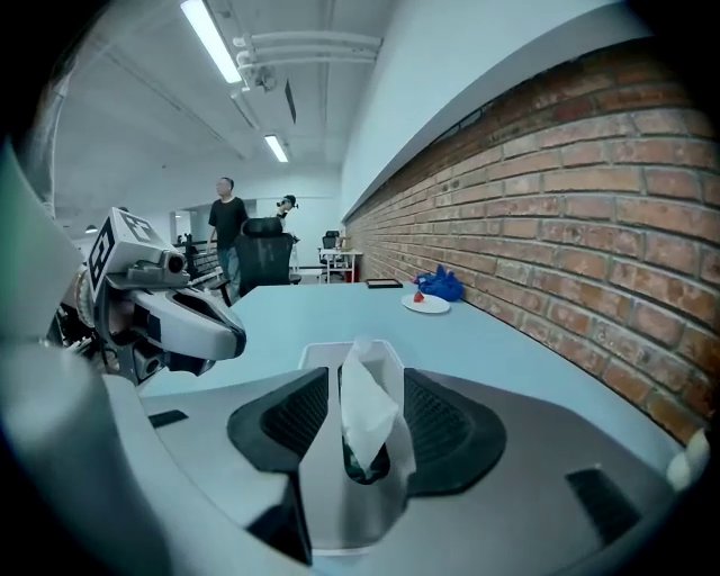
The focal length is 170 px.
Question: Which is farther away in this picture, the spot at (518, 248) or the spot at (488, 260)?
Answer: the spot at (488, 260)

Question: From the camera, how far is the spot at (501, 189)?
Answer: ~37.7 centimetres

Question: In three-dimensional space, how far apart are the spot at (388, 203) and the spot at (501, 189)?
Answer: ~102.9 centimetres

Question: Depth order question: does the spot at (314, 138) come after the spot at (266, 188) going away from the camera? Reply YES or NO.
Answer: NO

